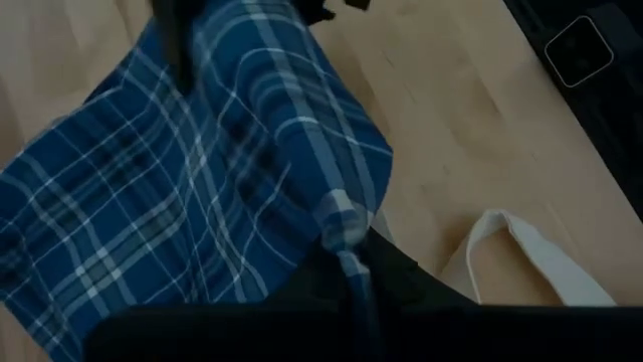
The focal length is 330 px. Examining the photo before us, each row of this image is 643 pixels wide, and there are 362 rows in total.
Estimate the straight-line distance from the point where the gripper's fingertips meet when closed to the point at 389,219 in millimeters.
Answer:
157

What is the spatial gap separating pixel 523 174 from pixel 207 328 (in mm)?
292

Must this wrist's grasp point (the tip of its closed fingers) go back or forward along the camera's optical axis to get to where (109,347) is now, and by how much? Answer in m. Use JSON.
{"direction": "back", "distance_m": 0.073}

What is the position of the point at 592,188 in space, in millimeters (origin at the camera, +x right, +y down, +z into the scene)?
(219, 4, 263)

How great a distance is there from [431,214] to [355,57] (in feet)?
0.500

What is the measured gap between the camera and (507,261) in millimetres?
249

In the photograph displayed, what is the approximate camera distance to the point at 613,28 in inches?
9.47

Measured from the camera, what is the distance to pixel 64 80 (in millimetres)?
289

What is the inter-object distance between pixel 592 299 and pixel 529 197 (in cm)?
8.2

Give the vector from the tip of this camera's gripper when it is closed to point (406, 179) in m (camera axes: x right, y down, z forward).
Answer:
(0.058, -0.023, 0.158)

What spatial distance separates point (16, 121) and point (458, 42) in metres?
0.396

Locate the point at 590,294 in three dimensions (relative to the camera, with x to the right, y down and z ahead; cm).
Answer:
(19.3, 8.0, 23.3)

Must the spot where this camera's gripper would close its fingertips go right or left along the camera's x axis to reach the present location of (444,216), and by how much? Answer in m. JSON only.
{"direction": "right", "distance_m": 0.087}

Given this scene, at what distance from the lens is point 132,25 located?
30.0cm

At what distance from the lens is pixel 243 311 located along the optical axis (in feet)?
0.116

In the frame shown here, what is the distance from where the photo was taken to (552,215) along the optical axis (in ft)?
0.849

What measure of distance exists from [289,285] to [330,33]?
0.280 meters

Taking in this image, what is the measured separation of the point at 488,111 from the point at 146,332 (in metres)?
0.302

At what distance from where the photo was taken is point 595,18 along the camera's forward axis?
0.240 meters

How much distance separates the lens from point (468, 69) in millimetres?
287

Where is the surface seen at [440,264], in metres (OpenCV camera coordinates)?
(0.091, 0.063, 0.252)

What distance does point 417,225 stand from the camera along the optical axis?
0.850 feet
